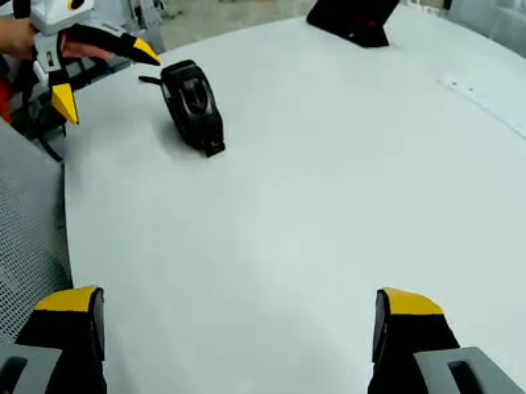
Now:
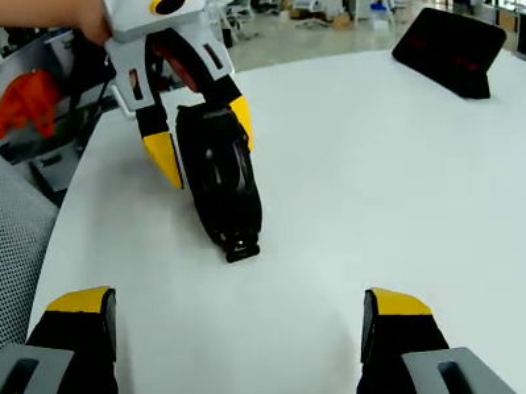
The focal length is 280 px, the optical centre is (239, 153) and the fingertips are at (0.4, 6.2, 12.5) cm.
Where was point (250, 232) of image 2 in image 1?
[218, 136]
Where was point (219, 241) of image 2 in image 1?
[199, 146]
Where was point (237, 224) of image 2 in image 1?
[210, 132]
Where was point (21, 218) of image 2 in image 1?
[37, 175]
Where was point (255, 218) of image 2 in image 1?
[220, 126]
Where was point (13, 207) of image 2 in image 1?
[29, 168]
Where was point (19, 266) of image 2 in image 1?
[41, 216]
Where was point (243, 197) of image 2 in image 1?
[212, 112]
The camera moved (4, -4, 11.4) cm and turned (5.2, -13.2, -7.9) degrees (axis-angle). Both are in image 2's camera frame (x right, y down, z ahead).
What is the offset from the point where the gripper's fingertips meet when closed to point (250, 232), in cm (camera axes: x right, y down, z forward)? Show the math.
Same point in image 1: (218, 136)
Lens distortion: small
Corrected for the turn = (218, 136) rotated by (-5.2, 13.2, 7.9) degrees = (284, 163)
Disparity in y = 163 - 232 = -69 px
Pixels from centre = 163 - 153 = 10 px
Depth = (focal length × move down - pixels from centre × move ahead) / disparity = (280 × (-4) - 10 × 11.4) / (-69) = (-1120 - 114) / (-69) = -1234 / (-69) = 17.9 cm
Right of the camera ≈ 0.7 cm
Down from the camera ≈ 5.2 cm
Offset = (right, down, depth) - fingertips = (0.7, 5.2, 17.9) - (0.4, 6.2, 12.5) = (0.3, -1.0, 5.4) cm
Between the fingers? no
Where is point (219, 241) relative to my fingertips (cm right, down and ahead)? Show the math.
Same point in image 1: (199, 146)
Lens distortion: small
Corrected for the turn = (199, 146) rotated by (-5.2, 13.2, 7.9) degrees = (263, 170)
Disparity in y = 170 - 241 = -71 px
Pixels from centre = 170 - 153 = 17 px
Depth = (focal length × move down - pixels from centre × move ahead) / disparity = (280 × (-4) - 17 × 11.4) / (-71) = (-1120 - 193.8) / (-71) = -1313.8 / (-71) = 18.5 cm
Right of the camera ≈ -1.4 cm
Down from the camera ≈ 6.1 cm
Offset = (right, down, depth) - fingertips = (-1.4, 6.1, 18.5) - (0.4, 6.2, 12.5) = (-1.8, -0.1, 6.0) cm
Between the fingers? no
